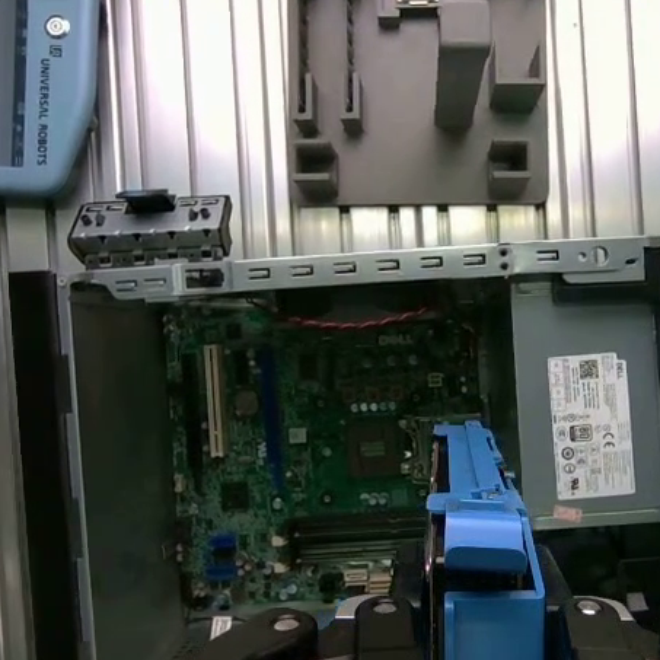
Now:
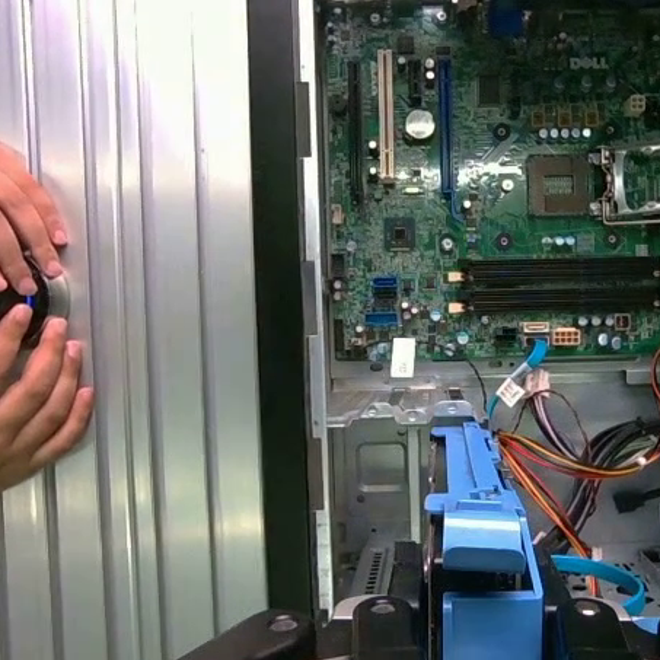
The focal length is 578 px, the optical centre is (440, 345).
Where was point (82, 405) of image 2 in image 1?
out of view
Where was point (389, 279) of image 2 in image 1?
[228, 535]
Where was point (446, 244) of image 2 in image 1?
[276, 503]
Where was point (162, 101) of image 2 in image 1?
hidden
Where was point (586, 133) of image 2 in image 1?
[392, 406]
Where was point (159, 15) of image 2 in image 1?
hidden
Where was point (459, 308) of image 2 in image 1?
[284, 567]
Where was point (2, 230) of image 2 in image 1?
out of view
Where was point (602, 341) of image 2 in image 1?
hidden
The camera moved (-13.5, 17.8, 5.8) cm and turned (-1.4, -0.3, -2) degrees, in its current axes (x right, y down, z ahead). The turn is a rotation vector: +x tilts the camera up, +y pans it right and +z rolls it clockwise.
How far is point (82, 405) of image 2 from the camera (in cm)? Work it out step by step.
Match in image 1: out of view, so can't triangulate
Depth by eye ≈ 40.6 cm
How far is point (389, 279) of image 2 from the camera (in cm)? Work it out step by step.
Match in image 1: (228, 535)
Lens distortion: small
With the camera's turn undone = (228, 535) rotated by (1.4, 0.3, 2) degrees = (227, 512)
Shift in y = 512 - 279 = 233 px
Pixels from centre = 512 - 345 = 167 px
Depth = (focal length * move down - pixels from centre * move ahead) / shift = (578 * 17.8 - 167 * 5.8) / 233 = (10288.4 - 968.6) / 233 = 9319.8 / 233 = 40.0 cm
